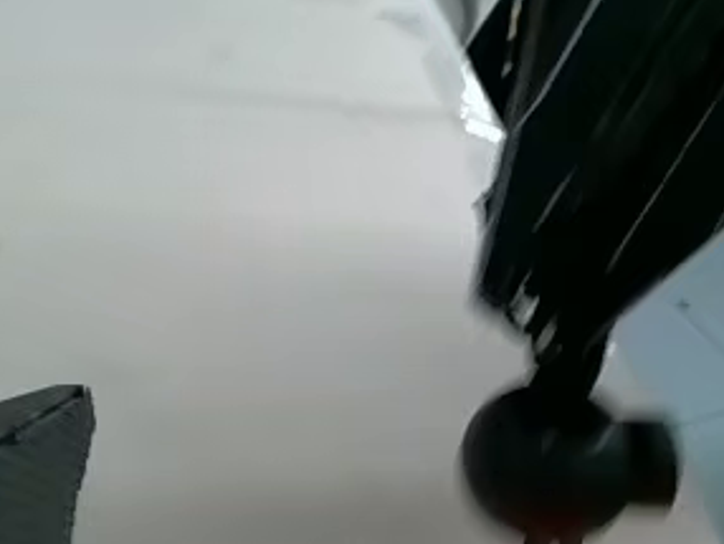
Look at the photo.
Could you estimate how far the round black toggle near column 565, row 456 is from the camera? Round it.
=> 8 centimeters
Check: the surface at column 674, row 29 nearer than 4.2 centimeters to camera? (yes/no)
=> No
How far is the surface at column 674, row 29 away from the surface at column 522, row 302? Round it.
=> 3 centimeters
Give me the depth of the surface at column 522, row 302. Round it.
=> 9 centimeters
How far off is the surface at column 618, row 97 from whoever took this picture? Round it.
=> 9 centimeters
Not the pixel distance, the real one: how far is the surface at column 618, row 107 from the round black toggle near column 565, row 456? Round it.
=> 3 centimeters
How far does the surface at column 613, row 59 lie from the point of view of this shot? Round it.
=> 9 centimeters
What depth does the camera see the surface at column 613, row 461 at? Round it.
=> 8 centimeters
